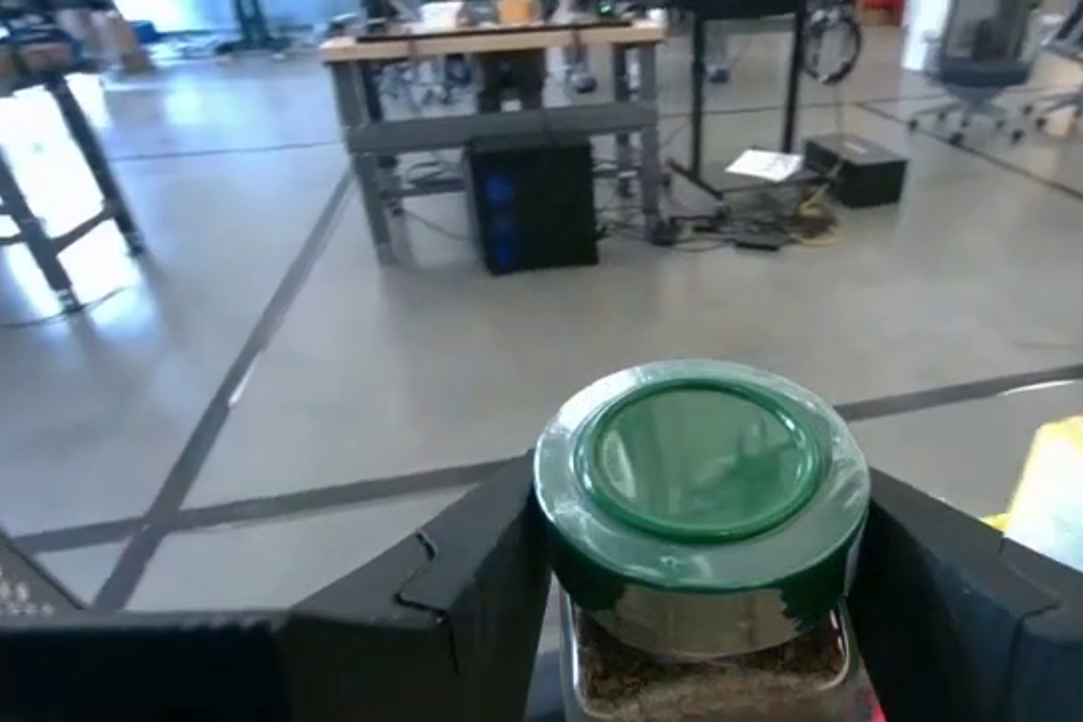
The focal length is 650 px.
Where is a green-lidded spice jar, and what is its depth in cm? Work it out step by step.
Location: (700, 472)
Edge pixels: (551, 527), (867, 486)
Span in pixels = sqrt((867 - 551)**2 + (527 - 486)**2) = 319 px
Real span ~ 4.2 cm
Distance = focal length * real span / span in pixels = 650 * 4.2 / 319 = 8.6 cm
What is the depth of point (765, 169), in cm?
306.0
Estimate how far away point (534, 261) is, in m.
2.561
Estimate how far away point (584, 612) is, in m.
0.091
